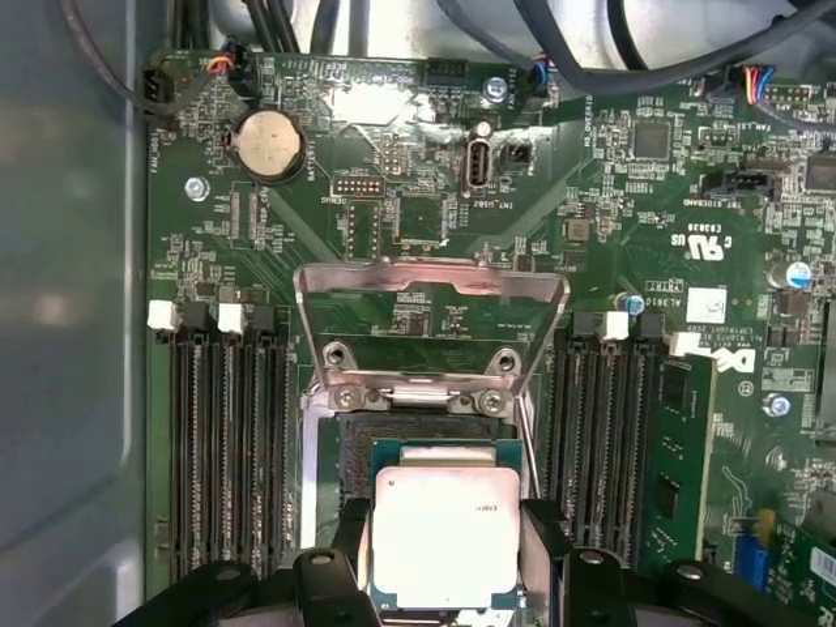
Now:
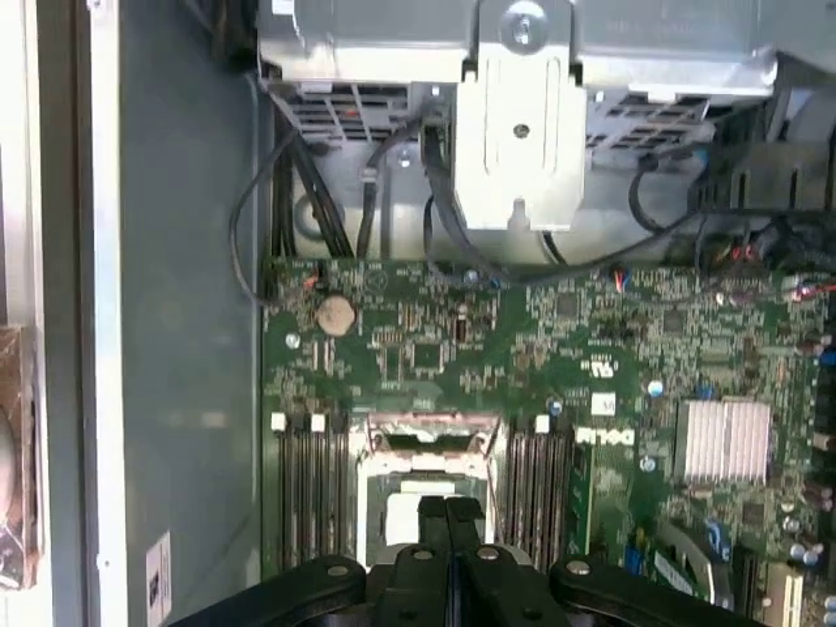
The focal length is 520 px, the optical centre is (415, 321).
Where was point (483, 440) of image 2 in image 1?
[511, 360]
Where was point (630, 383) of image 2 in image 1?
[750, 272]
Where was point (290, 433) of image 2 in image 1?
[188, 341]
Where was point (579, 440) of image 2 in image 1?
[678, 355]
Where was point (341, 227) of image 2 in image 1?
[286, 19]
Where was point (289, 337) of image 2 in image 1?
[192, 183]
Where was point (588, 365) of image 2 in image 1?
[683, 239]
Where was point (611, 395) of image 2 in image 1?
[720, 290]
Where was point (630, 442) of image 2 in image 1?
[748, 368]
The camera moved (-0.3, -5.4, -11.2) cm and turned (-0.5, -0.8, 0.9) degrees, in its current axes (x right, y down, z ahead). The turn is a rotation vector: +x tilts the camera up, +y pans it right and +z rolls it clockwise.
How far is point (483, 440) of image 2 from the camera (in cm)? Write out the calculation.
Same point in image 1: (511, 360)
Lens distortion: small
Without the rotation = (511, 360) rotated by (0.5, 0.8, -0.9) degrees = (519, 354)
Parallax in y = 354 - 440 = -86 px
Pixels from centre = 354 - 321 = 33 px
Depth = (focal length · move down - pixels from centre · move ahead) / parallax = (520 · (-5.4) - 33 · (-11.2)) / (-86) = (-2808 - (-369.6)) / (-86) = -2438.4 / (-86) = 28.4 cm
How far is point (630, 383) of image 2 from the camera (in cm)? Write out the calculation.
Same point in image 1: (750, 272)
Lens distortion: small
Without the rotation = (750, 272) rotated by (0.5, 0.8, -0.9) degrees = (760, 262)
Parallax in x = 760 - 630 = 130 px
Pixels from centre = 760 - 415 = 345 px
Depth = (focal length · move right - pixels from centre · move ahead) / parallax = (520 · (-0.3) - 345 · (-11.2)) / 130 = (-156 - (-3864)) / 130 = 3708 / 130 = 28.5 cm
